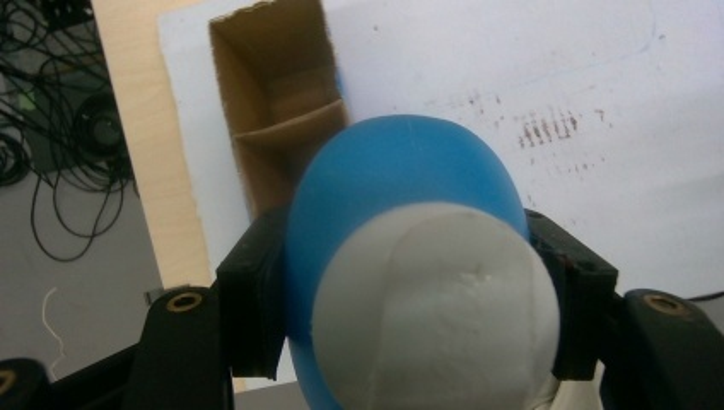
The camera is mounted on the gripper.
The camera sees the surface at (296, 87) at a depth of 0.464 meters.
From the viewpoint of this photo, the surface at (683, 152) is 0.436 meters away.
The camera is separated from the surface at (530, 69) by 0.447 meters.
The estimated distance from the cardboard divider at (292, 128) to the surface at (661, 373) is 0.303 meters.
